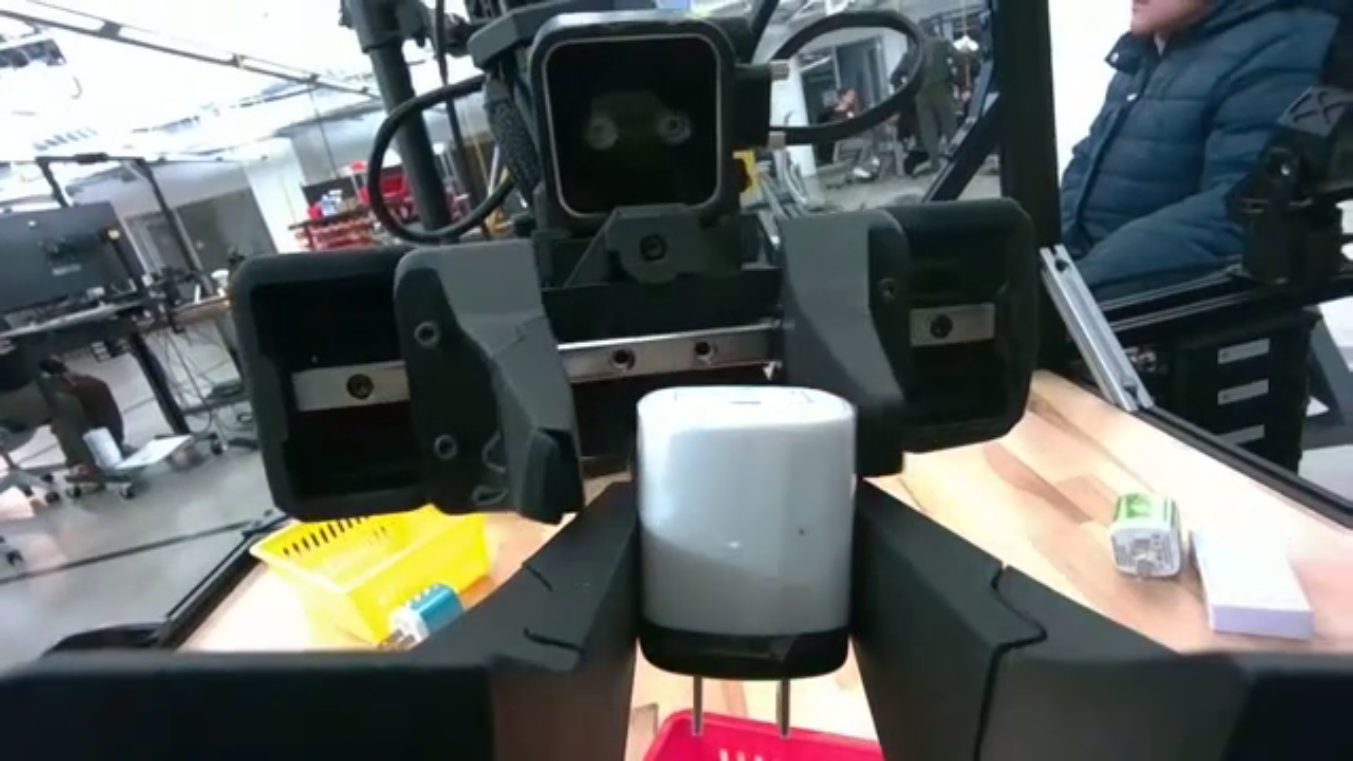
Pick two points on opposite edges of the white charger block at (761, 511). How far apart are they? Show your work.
Actual size ≈ 2.6 cm
Edge pixels: (641, 511), (853, 511)
Size in the image = 853 - 641 = 212 px
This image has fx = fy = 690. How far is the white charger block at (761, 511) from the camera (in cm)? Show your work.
Depth = focal length * actual size / size in the image = 690 * 2.6 / 212 = 8.5 cm
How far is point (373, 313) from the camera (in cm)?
16.0
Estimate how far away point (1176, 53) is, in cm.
100.2
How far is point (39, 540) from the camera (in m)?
3.34
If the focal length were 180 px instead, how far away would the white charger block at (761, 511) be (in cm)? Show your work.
Depth = focal length * actual size / size in the image = 180 * 2.6 / 212 = 2.2 cm
